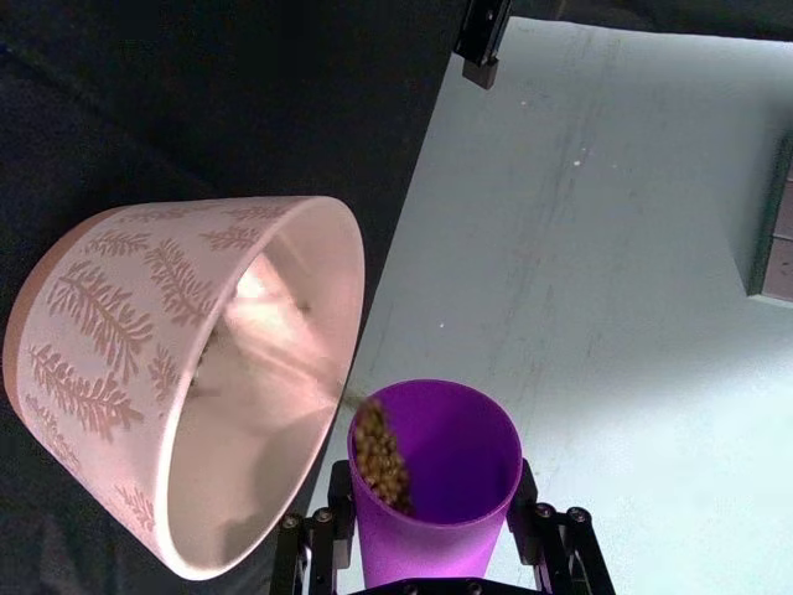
### Ignore everything else; how wide is the pale pinkish-white bowl? Use centimetres. Number only.
11.4

### distance from camera to the cup at (459, 440)? Use centimetres. Number only.
16.5

### Range to the pale pinkish-white bowl? Use centimetres. Number only.
19.3

